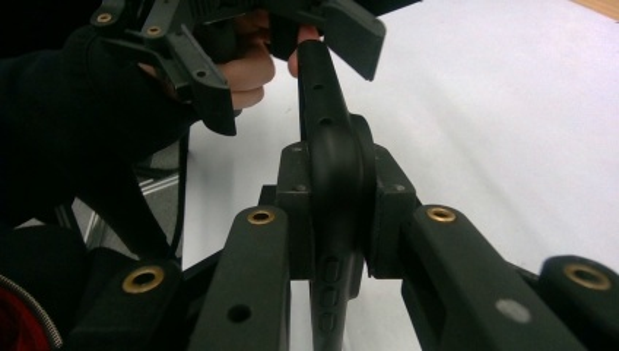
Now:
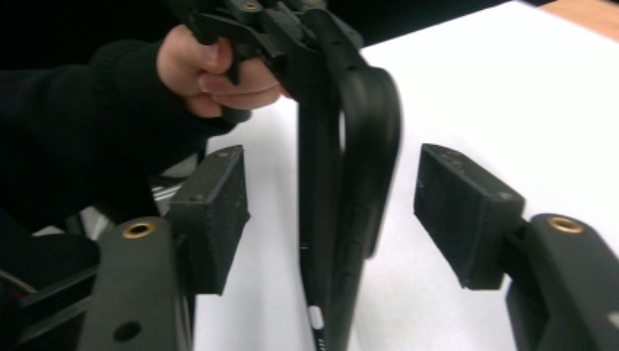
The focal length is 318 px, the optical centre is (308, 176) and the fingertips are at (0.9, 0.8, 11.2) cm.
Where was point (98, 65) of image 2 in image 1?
[73, 48]
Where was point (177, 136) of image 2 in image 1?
[158, 124]
